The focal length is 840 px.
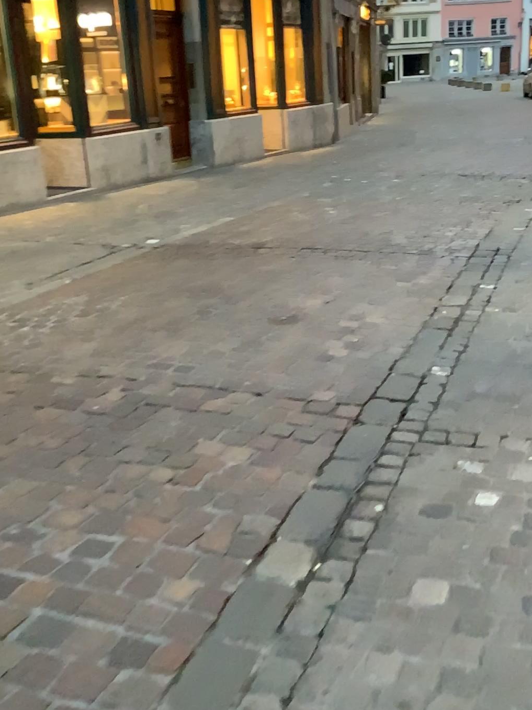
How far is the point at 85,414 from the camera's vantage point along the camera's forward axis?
3.30 m

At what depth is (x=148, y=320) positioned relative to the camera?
14.6 feet

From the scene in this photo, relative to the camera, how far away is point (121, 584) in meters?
2.26

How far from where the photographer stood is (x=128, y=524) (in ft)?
8.31

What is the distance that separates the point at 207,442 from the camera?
3046 millimetres

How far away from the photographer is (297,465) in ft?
9.41

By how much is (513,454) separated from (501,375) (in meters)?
0.77

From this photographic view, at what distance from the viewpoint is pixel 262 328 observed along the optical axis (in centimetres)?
423

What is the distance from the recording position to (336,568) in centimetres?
229

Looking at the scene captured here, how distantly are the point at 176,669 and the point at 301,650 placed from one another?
29 centimetres

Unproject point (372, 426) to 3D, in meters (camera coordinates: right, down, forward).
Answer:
(0.40, 0.27, 3.14)

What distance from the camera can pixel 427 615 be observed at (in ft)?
6.80

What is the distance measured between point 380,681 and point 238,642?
35 centimetres

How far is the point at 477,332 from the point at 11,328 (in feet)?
7.98

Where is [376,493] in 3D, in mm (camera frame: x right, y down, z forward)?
(348, 434, 2662)

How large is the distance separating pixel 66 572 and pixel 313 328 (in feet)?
7.08

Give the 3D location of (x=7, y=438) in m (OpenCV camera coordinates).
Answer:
(-0.94, 0.30, 3.14)
